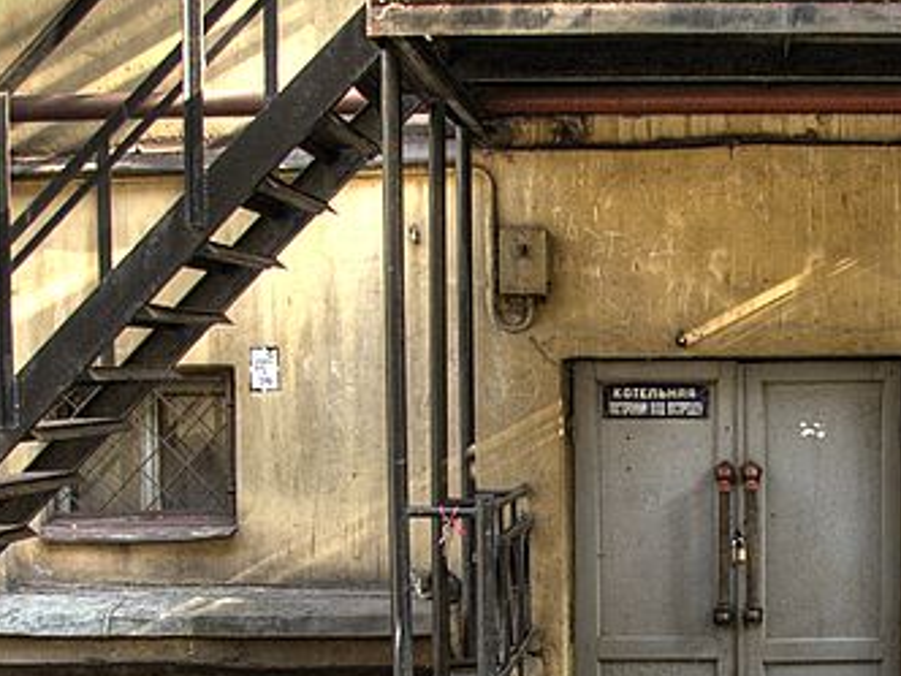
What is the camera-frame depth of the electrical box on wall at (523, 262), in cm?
868.8
